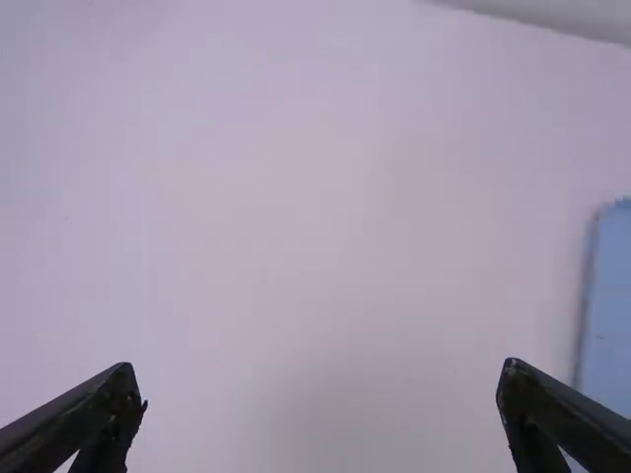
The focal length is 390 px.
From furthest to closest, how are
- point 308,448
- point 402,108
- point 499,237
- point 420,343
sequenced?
point 402,108, point 499,237, point 420,343, point 308,448

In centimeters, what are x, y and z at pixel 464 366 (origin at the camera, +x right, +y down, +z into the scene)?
(10.3, 8.7, 26.8)

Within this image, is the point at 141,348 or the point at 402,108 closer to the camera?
the point at 141,348

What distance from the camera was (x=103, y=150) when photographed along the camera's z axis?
0.321 m

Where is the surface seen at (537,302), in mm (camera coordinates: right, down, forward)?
(164, 45, 285)

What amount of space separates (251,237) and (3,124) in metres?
0.241

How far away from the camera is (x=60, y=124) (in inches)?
12.95

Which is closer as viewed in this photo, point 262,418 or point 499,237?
point 262,418

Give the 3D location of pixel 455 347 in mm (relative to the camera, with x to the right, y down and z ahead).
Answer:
(98, 75, 273)

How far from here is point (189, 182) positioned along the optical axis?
1.026ft

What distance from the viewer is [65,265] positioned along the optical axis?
0.286 metres

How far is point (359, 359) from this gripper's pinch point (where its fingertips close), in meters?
0.182

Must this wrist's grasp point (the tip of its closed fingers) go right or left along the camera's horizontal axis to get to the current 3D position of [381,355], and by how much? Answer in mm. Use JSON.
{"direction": "right", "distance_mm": 44}

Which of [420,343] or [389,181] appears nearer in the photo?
[420,343]

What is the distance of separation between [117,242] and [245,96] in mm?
166

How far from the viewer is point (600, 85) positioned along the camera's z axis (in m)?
0.361

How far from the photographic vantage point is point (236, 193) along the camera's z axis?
0.310m

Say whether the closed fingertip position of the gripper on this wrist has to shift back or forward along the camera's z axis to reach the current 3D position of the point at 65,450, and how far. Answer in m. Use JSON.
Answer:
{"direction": "back", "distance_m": 0.026}

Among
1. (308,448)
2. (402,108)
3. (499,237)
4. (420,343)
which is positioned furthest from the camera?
(402,108)

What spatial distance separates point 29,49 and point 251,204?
0.267 metres

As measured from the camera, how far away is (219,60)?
35.8 centimetres

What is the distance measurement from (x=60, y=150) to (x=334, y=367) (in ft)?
0.932

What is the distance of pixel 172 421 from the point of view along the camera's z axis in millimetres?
251

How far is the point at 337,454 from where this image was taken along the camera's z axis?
0.247m

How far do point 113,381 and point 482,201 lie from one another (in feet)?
0.977

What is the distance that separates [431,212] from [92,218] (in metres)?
0.267

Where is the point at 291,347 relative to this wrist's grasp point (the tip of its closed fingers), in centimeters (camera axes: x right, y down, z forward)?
(-1.8, 3.9, 17.5)
